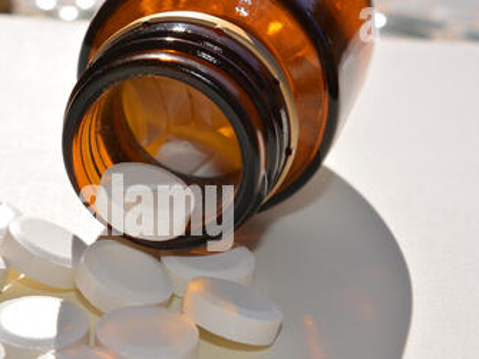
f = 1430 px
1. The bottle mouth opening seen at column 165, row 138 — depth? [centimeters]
Roughly 19.2 centimeters from the viewpoint.
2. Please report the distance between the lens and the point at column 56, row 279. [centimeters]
About 17.4 centimeters from the camera.
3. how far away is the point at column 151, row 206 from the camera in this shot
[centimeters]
Around 17.0 centimeters.
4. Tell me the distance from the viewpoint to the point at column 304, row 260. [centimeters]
Estimated at 18.7 centimeters.
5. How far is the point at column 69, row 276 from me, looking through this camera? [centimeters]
That's 17.4 centimeters.
